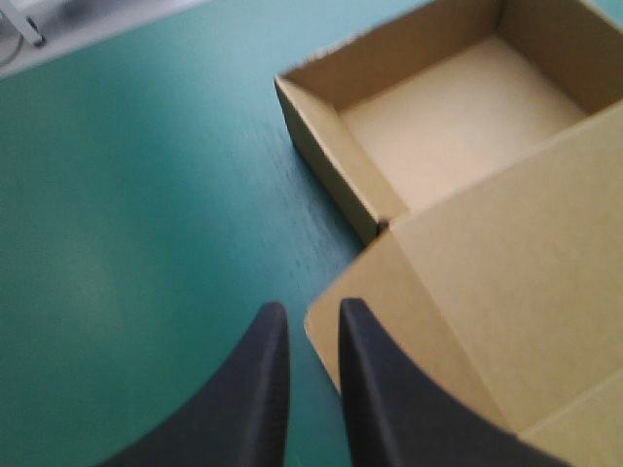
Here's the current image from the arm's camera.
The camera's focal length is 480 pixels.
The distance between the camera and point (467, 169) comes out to 49.6 centimeters.
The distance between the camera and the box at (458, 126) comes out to 52.1 centimeters.
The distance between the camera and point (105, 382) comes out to 45.1 centimeters.
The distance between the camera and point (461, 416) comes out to 6.9 centimeters.
